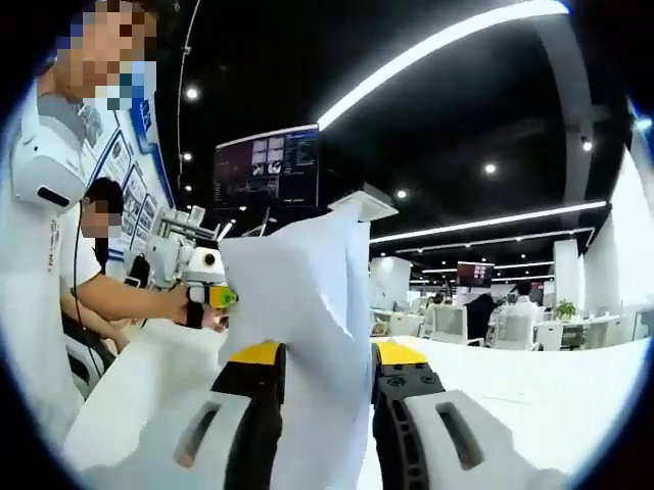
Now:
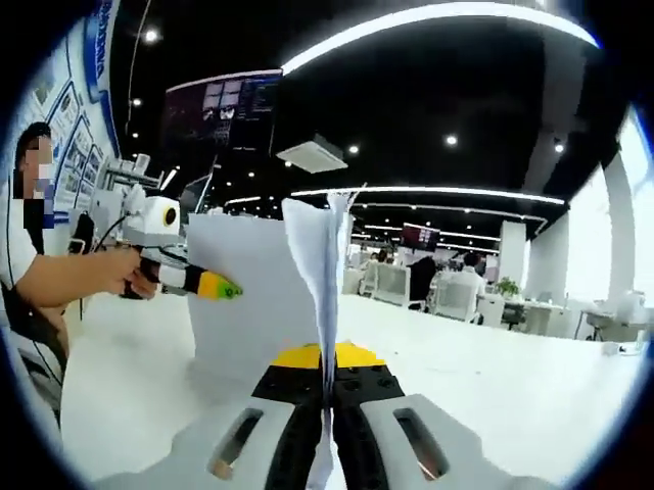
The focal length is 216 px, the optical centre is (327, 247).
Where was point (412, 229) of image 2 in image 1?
[466, 266]
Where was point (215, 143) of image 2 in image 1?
[267, 195]
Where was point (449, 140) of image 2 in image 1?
[488, 168]
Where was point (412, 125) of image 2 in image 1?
[451, 160]
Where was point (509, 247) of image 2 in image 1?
[562, 268]
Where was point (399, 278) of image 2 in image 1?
[456, 318]
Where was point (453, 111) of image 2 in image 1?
[485, 137]
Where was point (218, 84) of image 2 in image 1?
[263, 141]
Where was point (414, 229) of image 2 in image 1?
[468, 266]
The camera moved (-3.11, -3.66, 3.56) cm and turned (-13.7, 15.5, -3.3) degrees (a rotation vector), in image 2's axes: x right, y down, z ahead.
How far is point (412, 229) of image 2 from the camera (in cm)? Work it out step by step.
Same point in image 1: (466, 266)
Lens distortion: too large to triangulate
Depth by eye ≈ 292.5 cm
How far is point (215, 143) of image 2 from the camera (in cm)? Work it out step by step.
Same point in image 1: (267, 195)
Lens distortion: too large to triangulate
Depth by eye ≈ 68.7 cm
